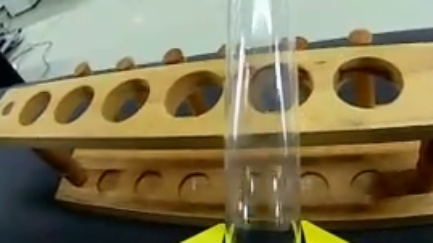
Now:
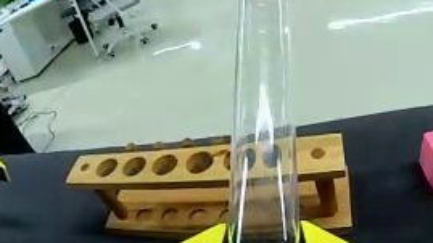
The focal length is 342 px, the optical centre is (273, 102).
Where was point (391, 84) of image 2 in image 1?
[409, 10]
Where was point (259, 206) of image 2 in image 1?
moved
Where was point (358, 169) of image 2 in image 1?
out of view
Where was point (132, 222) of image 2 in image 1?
[94, 193]
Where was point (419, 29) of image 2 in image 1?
out of view
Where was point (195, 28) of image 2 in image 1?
out of view
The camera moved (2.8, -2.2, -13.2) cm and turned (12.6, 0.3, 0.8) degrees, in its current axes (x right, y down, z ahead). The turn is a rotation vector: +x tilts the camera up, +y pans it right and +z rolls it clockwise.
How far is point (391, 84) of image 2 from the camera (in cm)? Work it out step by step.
In image 1: (409, 10)
Lens distortion: too large to triangulate
Depth ≈ 174.5 cm
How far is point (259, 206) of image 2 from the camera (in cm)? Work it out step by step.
In image 1: it moved, so can't triangulate
Depth ≈ 10.5 cm
